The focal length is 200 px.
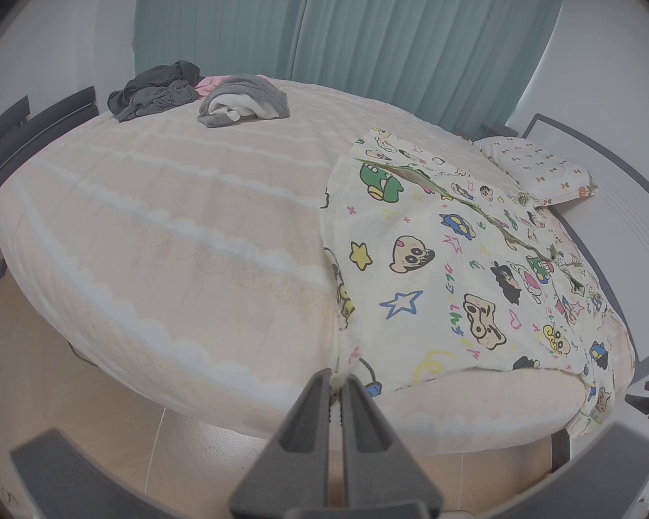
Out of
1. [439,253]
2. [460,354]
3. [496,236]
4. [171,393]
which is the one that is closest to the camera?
[171,393]

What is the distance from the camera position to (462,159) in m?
0.54

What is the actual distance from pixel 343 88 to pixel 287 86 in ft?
2.16

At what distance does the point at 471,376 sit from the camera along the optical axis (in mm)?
106

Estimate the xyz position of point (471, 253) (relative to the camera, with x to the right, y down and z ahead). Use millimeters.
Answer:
(152, -8, 181)

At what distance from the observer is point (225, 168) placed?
20.1 centimetres

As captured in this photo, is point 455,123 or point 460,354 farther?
point 455,123

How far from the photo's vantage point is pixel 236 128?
0.973 feet

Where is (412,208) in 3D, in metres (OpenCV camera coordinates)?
(0.090, -0.053, 0.196)

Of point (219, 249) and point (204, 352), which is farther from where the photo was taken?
point (219, 249)

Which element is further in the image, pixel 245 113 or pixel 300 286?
pixel 245 113

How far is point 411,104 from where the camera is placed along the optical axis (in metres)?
1.22

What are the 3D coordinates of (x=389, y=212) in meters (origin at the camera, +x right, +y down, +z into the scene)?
(0.057, -0.043, 0.174)

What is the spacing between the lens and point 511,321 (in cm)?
13.4

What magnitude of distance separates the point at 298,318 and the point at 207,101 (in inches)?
16.36

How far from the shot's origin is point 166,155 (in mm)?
206

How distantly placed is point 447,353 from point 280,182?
0.667ft

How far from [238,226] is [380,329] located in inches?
4.92

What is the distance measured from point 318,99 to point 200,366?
2.677 ft

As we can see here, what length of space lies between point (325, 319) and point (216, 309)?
6.4 centimetres

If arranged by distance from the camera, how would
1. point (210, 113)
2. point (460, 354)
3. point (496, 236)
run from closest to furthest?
point (460, 354) < point (496, 236) < point (210, 113)

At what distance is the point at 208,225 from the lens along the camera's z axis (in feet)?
0.47

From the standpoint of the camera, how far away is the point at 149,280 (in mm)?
109
